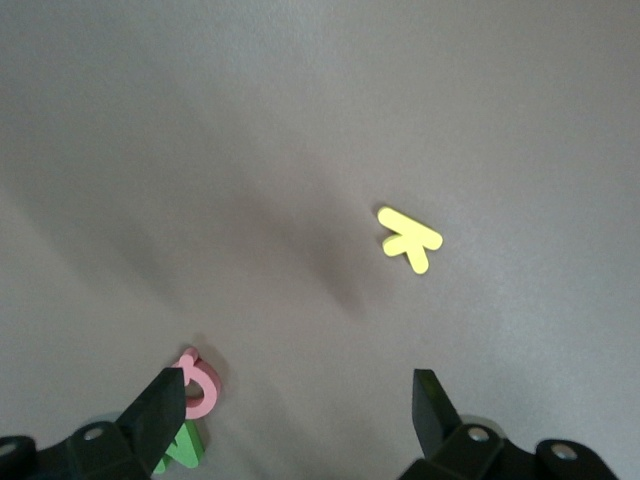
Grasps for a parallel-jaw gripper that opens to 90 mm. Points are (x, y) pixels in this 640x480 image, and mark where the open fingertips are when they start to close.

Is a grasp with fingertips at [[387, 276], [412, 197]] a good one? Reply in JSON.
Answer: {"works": true}

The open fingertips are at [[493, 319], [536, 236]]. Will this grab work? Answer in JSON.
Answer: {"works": false, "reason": "misses"}

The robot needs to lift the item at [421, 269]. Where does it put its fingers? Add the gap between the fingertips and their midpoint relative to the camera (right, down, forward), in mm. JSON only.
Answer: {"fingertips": [[381, 273], [423, 199]], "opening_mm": 42, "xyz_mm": [39, -4, 193]}

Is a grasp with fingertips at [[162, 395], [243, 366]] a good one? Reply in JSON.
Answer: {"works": true}

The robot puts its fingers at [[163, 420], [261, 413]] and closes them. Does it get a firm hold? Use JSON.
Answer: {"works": false, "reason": "slips"}

